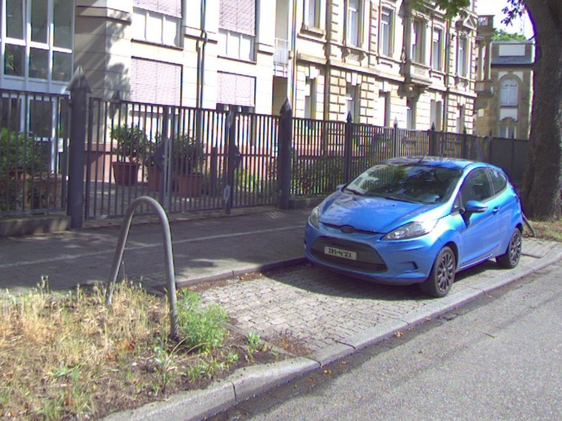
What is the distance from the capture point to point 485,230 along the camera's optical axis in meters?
7.85

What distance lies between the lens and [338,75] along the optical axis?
2519 centimetres

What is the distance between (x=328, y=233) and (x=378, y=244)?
61cm

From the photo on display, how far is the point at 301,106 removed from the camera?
77.1ft

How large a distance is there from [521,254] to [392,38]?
22092 mm

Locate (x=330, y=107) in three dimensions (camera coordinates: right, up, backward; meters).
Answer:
(1.98, 4.14, -24.92)

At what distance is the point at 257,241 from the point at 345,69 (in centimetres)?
1833

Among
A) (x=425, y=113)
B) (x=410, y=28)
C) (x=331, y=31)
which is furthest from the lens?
(x=425, y=113)

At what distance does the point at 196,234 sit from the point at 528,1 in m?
7.89

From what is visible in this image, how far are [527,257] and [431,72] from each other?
23.9 metres

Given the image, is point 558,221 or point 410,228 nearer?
point 410,228

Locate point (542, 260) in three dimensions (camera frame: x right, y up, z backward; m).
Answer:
(3.76, -0.67, -9.62)

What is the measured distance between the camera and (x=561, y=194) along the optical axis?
12.5 meters

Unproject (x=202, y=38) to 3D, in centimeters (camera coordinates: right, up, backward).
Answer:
(-253, 535, -1861)

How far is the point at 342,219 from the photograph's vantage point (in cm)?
697

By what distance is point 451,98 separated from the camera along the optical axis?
3488 centimetres

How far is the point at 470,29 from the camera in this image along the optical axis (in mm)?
36380

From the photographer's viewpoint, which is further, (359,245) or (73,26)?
(73,26)

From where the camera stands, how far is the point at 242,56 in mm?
20617

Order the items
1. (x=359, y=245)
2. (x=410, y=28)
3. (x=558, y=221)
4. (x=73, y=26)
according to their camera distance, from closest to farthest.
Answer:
(x=359, y=245), (x=558, y=221), (x=73, y=26), (x=410, y=28)

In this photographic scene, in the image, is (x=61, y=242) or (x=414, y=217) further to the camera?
(x=61, y=242)

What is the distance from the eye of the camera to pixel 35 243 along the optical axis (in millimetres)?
7264

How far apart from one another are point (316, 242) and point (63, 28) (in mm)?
13153
